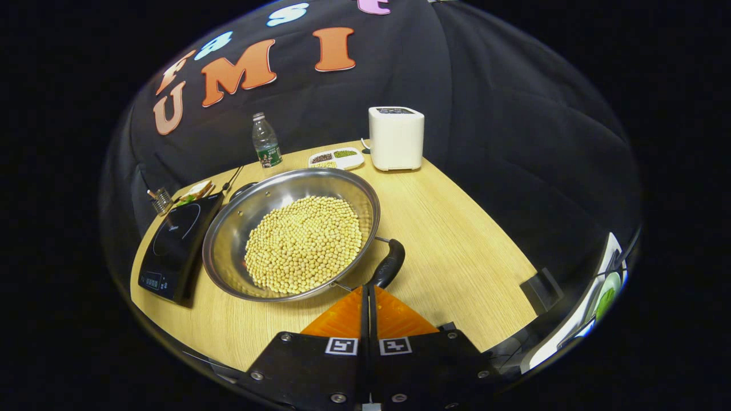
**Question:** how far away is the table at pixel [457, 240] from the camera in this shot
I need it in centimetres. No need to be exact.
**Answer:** 25 cm

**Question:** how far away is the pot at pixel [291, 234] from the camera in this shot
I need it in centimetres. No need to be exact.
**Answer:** 25 cm

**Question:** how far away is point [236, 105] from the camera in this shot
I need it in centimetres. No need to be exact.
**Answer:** 47 cm

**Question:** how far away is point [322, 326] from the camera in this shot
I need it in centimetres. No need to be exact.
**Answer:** 8 cm

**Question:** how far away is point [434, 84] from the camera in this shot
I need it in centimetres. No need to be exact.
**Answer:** 58 cm

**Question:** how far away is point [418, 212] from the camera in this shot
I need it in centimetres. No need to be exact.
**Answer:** 31 cm

